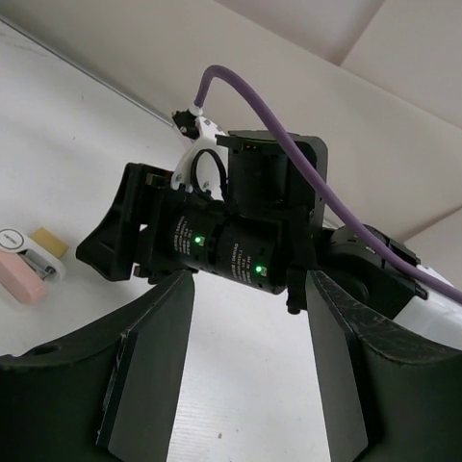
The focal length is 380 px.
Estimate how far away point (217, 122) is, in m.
0.72
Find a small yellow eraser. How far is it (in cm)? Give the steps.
Position in the image: (43, 238)
Edges: (36, 232), (64, 253)
Size in pixels = √((64 - 36)² + (253 - 232)²) = 35 px
True size ≈ 3.3 cm
Depth = focal length × true size / size in pixels = 380 × 3.3 / 35 = 35.8 cm
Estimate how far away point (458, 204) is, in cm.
95.0
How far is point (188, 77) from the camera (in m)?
0.65
